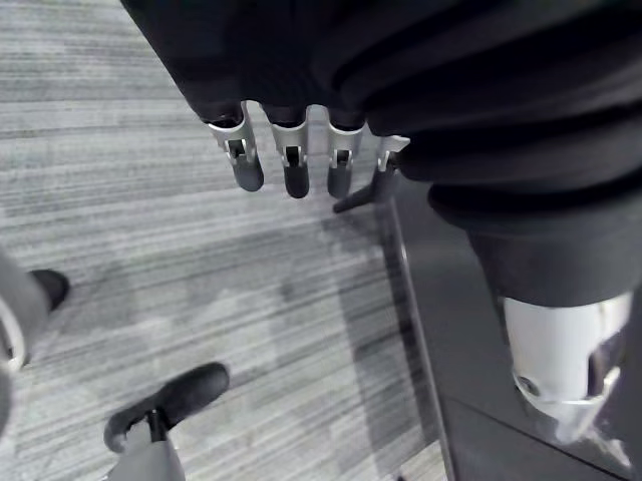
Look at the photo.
Q: farther from camera: the surface at x=288, y=20 or the surface at x=348, y=460?
A: The surface at x=348, y=460.
Q: the surface at x=231, y=216 further than 40 cm from cam
Answer yes or no.
A: Yes.
Q: So how far away from us is the surface at x=34, y=218 in this picture? I need it in centimeters. Round it.
A: ~47 cm.
Q: How far off is the surface at x=578, y=155 from whoever took this picture? I need it in centimeters. Round it.
A: ~7 cm.
Q: Please tell me the depth of the surface at x=296, y=390 as seen from the camera. I need it in centimeters. Round it.
A: ~64 cm.
Q: Depth reading at the surface at x=335, y=15? I need it in centimeters. Round it.
A: ~6 cm.
Q: Measure how far the surface at x=296, y=390 and the surface at x=288, y=20 are from each other. I need it in centimeters. Round it.
A: ~67 cm.
